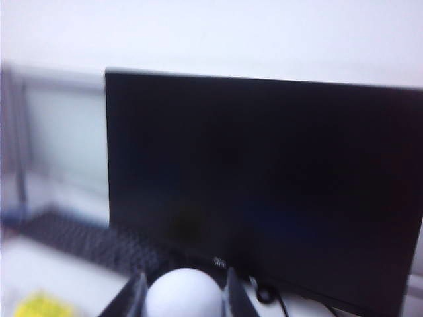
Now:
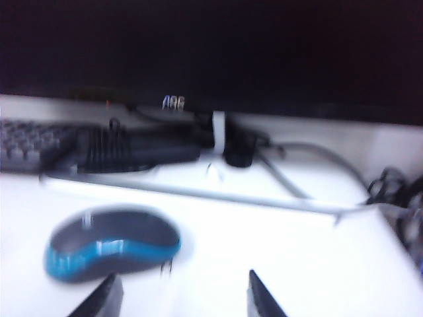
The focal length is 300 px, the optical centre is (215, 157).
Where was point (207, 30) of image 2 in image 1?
[240, 232]
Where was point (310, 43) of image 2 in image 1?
[299, 255]
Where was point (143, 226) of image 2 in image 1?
out of view
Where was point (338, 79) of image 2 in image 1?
[317, 279]
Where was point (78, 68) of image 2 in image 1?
[173, 232]
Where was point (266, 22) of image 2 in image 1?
[273, 237]
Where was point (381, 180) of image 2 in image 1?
out of view
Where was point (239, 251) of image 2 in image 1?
out of view
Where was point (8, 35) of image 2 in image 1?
[142, 208]
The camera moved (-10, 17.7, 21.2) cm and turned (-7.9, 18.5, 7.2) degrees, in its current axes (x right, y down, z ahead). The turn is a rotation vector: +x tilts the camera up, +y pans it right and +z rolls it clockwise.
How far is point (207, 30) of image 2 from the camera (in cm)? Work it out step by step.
In image 1: (240, 232)
Lens distortion: small
With the camera's turn undone = (240, 232) rotated by (7.9, -18.5, -7.2) degrees = (149, 193)
Shift in y = 193 - 30 = 163 px
Pixels from centre = 193 - 157 = 36 px
Depth = (focal length * move down - pixels from centre * move ahead) / shift = (300 * 17.7 - 36 * 21.2) / 163 = (5310 - 763.2) / 163 = 4546.8 / 163 = 27.9 cm
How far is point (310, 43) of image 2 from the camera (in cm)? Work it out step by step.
In image 1: (299, 255)
Lens distortion: small
With the camera's turn undone = (299, 255) rotated by (7.9, -18.5, -7.2) degrees = (207, 203)
Shift in y = 203 - 43 = 160 px
Pixels from centre = 203 - 157 = 46 px
Depth = (focal length * move down - pixels from centre * move ahead) / shift = (300 * 17.7 - 46 * 21.2) / 160 = (5310 - 975.2) / 160 = 4334.8 / 160 = 27.1 cm
